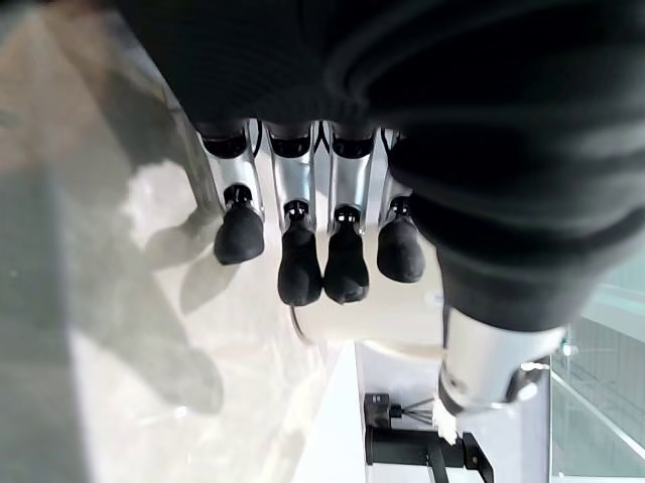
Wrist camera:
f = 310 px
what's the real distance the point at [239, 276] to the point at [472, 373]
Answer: about 110 millimeters
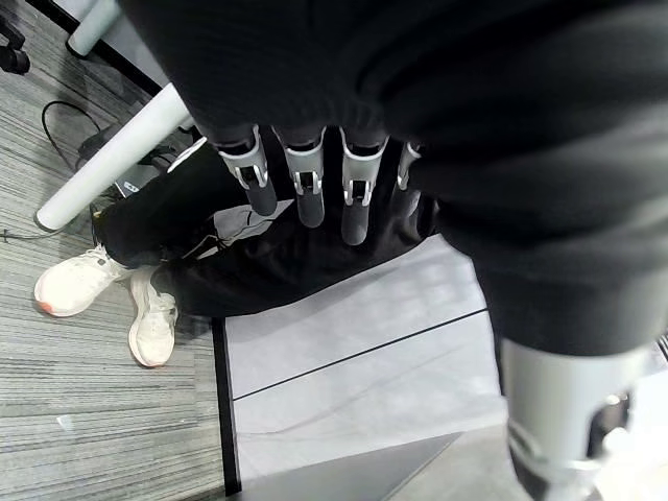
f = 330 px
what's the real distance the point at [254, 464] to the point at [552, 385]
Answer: about 865 millimeters
